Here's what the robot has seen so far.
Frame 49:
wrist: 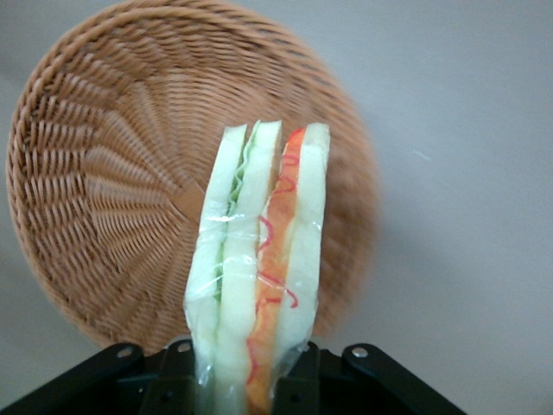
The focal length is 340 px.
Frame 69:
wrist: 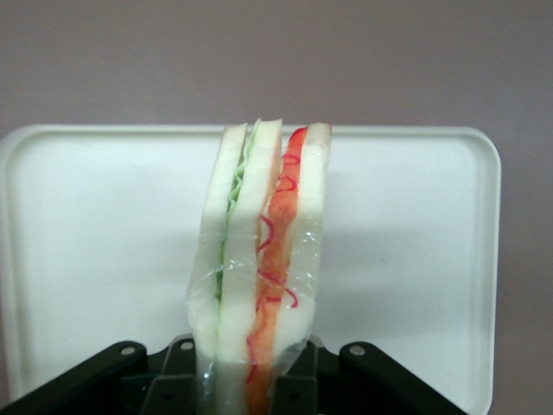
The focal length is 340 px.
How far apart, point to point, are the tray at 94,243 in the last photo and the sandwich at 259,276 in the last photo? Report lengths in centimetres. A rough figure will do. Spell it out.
eighteen centimetres
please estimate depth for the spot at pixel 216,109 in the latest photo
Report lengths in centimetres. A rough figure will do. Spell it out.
twenty-five centimetres
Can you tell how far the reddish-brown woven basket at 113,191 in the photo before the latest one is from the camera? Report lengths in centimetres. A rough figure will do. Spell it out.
thirty centimetres
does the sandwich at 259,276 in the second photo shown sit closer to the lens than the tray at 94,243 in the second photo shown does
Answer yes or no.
yes
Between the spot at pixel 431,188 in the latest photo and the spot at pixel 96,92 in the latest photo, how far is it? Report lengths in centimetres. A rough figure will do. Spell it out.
twenty-seven centimetres
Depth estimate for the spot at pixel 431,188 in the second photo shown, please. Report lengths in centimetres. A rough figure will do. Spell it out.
twenty-eight centimetres
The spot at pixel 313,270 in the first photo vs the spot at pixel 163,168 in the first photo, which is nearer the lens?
the spot at pixel 313,270 in the first photo
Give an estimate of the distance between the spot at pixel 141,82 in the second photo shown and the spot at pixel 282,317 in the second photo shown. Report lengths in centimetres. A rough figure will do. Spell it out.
twenty-one centimetres
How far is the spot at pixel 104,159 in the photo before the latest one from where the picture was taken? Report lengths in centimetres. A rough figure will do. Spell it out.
thirty centimetres
